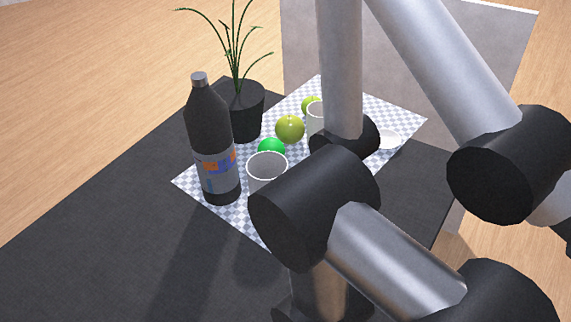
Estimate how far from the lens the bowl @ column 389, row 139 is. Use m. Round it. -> The picture puts the bowl @ column 389, row 139 at a depth of 1.10 meters.
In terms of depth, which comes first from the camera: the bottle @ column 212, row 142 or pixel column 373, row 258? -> Of pixel column 373, row 258 and the bottle @ column 212, row 142, the one nearer the lens is pixel column 373, row 258.
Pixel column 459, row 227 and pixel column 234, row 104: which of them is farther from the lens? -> Of pixel column 459, row 227 and pixel column 234, row 104, the one sitting further away is pixel column 459, row 227.
